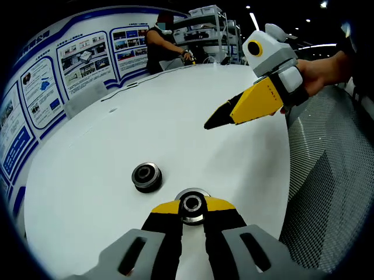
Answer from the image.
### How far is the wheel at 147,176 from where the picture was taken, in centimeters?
Somewhere near 15.1 cm.

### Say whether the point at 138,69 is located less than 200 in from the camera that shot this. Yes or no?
Yes.

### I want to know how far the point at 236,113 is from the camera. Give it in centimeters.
8.2 cm or so.

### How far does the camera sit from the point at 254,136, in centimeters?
21.6 cm or so.

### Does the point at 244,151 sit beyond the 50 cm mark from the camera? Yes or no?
No.

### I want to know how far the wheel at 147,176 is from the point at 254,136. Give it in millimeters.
The distance is about 201 mm.

